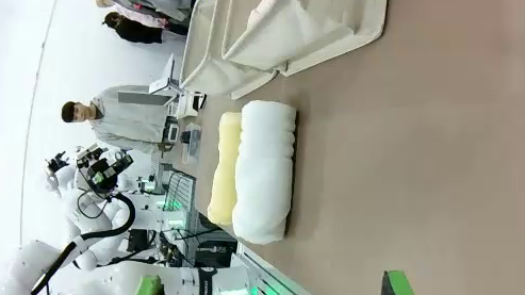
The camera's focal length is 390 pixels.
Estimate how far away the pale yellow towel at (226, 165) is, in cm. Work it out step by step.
Real size ≈ 20.6 cm
Edge pixels: (219, 223), (234, 113)
Size in pixels = √((234 - 219)² + (223 - 113)²) = 111 px
Depth = focal length · real size / size in pixels = 390 · 20.6 / 111 = 72.4 cm
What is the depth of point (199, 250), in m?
2.115
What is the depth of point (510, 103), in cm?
25.6
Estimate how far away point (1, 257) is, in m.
4.069
